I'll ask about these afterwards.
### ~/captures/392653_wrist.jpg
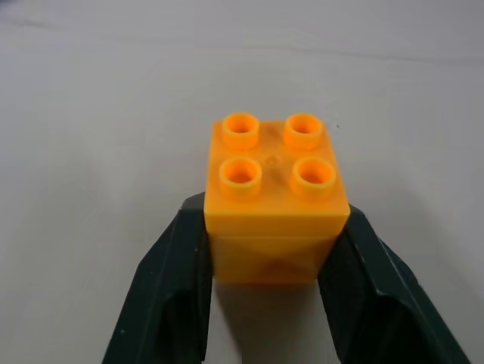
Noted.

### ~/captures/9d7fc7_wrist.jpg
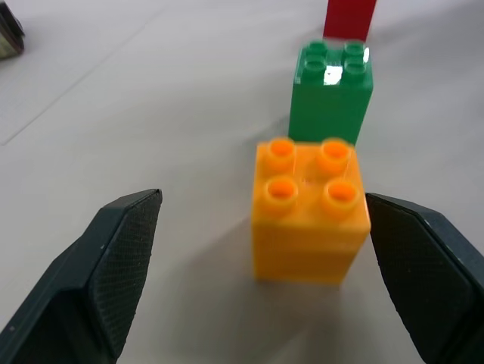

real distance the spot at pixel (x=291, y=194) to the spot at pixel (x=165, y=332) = 6 centimeters.
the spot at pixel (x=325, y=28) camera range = 22 centimeters.
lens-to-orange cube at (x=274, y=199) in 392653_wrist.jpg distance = 7 centimeters.
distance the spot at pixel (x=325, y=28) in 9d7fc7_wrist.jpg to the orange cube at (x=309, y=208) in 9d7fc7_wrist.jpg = 19 centimeters.
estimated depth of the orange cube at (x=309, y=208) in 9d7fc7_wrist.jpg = 8 centimeters.
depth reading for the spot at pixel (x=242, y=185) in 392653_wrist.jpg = 6 centimeters.
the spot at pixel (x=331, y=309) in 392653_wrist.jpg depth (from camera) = 7 centimeters.
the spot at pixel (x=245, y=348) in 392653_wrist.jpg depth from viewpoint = 7 centimeters.
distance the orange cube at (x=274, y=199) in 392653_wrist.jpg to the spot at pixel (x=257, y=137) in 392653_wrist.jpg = 2 centimeters.
